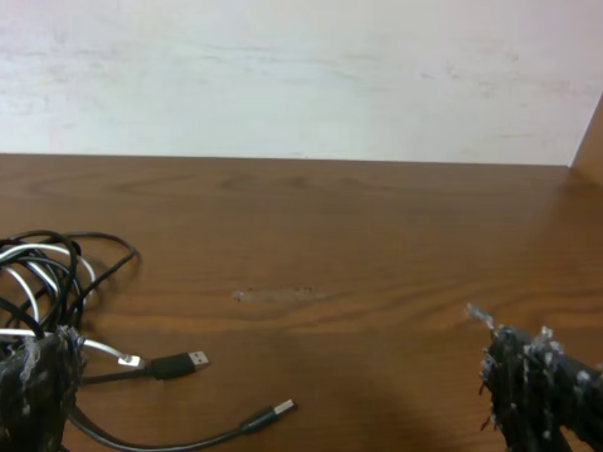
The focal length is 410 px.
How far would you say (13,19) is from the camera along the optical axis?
478 mm

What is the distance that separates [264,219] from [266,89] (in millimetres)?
206

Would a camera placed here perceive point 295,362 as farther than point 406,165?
No

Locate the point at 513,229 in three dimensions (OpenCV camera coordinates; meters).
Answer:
(0.250, 0.004, 0.500)

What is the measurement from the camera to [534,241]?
479mm

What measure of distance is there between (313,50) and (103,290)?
402 mm

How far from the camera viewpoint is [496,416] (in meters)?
0.10

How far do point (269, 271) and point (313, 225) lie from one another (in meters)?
0.10

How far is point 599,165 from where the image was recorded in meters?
0.64

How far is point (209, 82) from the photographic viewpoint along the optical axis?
1.802 ft

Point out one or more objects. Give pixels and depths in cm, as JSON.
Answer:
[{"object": "dark plug", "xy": [177, 364], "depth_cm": 28.3}, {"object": "small silver-tipped plug", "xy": [277, 411], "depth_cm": 26.2}, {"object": "pale wall", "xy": [251, 75], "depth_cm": 55.3}]

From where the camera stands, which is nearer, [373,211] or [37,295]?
[37,295]

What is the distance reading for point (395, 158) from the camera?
2.122 feet

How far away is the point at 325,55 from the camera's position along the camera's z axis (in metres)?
0.55

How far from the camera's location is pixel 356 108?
1.955 feet

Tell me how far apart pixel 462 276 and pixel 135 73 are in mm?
474

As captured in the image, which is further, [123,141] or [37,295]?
[123,141]

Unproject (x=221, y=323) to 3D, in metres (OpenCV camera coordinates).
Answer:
(-0.065, 0.078, 0.325)
